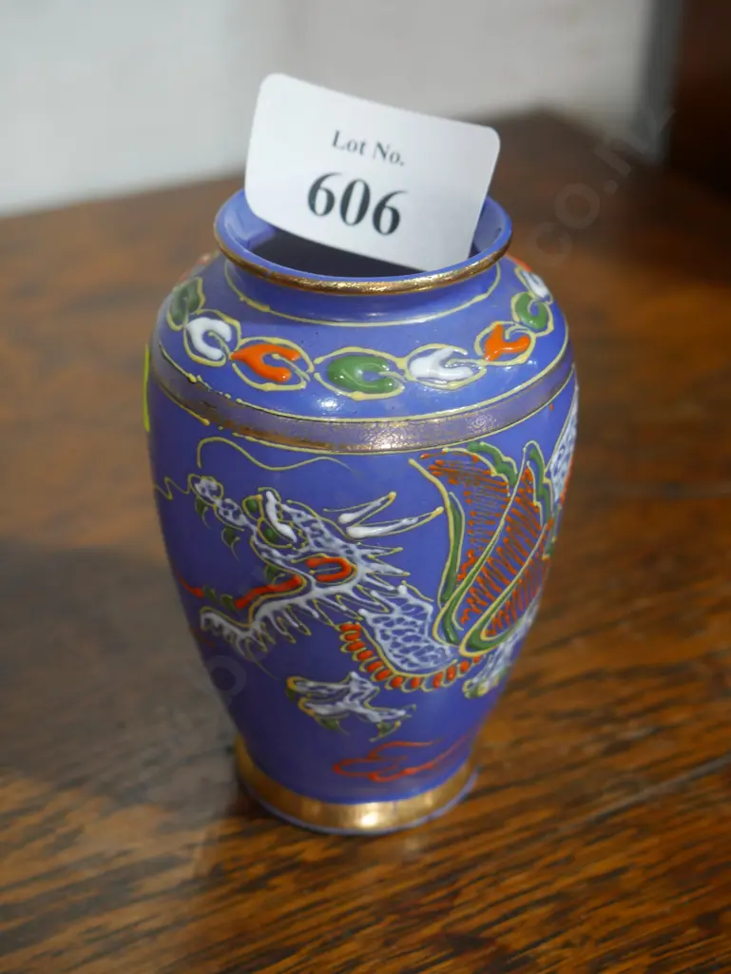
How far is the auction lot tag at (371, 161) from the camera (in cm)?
31.0
